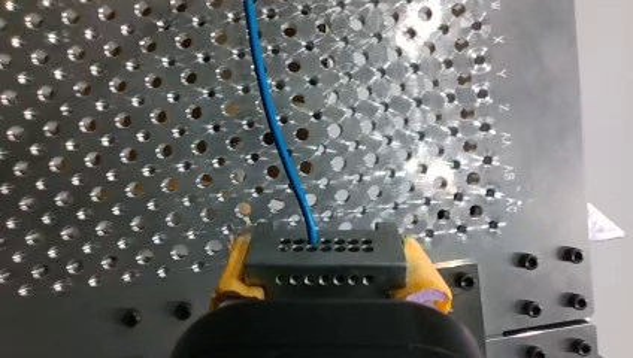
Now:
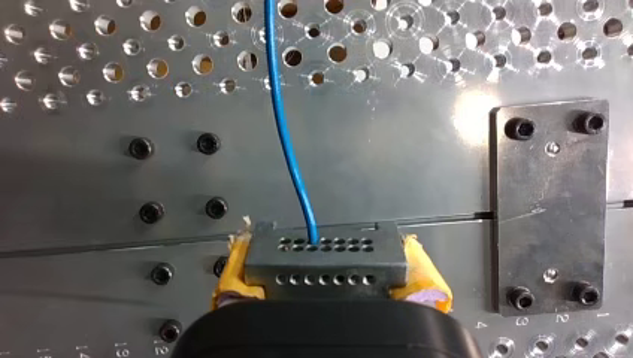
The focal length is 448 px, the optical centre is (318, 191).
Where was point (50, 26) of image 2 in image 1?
[61, 230]
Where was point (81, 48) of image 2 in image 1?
[86, 245]
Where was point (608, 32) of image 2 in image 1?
[473, 214]
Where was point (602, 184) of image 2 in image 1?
[481, 322]
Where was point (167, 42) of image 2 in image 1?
[153, 237]
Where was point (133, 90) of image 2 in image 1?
[126, 273]
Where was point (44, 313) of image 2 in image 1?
out of view
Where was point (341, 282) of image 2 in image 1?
moved
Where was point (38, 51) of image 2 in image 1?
[51, 249]
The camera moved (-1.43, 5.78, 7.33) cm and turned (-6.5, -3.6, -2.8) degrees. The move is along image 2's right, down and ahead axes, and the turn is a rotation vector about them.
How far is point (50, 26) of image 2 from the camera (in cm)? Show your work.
Match in image 1: (61, 230)
Lens distortion: small
Without the rotation = (61, 230) rotated by (6.5, 3.6, 2.8) degrees = (97, 167)
Disparity in y = 167 − 26 = 141 px
Pixels from centre = 167 − 191 = -24 px
Depth = (focal length × move down − pixels from centre × move ahead) / disparity = (448 × 5.78 − (-24) × 7.33) / 141 = (2589.44 − (-175.92)) / 141 = 2765.36 / 141 = 19.6 cm
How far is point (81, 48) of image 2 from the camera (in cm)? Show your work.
Match in image 1: (86, 245)
Lens distortion: small
Without the rotation = (86, 245) rotated by (6.5, 3.6, 2.8) degrees = (121, 183)
Disparity in y = 183 − 48 = 135 px
Pixels from centre = 183 − 191 = -8 px
Depth = (focal length × move down − pixels from centre × move ahead) / disparity = (448 × 5.78 − (-8) × 7.33) / 135 = (2589.44 − (-58.64)) / 135 = 2648.08 / 135 = 19.6 cm
